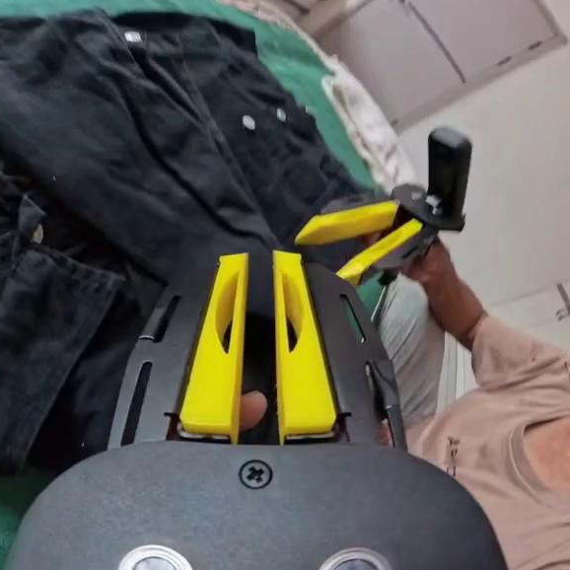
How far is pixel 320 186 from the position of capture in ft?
1.615

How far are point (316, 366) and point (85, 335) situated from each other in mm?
172

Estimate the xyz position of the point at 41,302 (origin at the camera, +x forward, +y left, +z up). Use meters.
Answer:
(0.142, 0.163, -0.015)

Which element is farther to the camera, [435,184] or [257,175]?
[257,175]

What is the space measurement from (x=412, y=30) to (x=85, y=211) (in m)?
2.796

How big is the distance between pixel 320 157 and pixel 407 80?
7.324 feet

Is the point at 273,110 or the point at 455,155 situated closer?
the point at 455,155

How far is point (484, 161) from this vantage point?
1800mm

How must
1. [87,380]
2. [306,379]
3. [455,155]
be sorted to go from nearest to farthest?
[306,379] < [87,380] < [455,155]

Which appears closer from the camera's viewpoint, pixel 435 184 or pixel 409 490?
pixel 409 490

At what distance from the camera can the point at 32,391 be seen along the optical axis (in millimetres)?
120

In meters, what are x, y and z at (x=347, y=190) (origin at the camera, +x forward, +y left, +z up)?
(0.559, -0.135, 0.197)

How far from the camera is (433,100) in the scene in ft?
6.097

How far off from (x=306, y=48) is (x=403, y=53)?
5.577 ft

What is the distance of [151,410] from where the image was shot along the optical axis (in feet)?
0.208

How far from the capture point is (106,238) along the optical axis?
19.6 centimetres

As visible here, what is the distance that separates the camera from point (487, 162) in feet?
5.876

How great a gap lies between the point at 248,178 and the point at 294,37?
0.867 metres

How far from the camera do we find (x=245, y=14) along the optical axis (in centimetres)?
56.6

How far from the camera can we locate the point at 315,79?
75.0 centimetres

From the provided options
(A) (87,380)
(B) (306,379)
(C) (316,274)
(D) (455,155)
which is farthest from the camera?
(D) (455,155)

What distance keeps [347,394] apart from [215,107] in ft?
1.367

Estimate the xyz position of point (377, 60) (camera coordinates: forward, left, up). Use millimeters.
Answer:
(1879, -858, 1943)
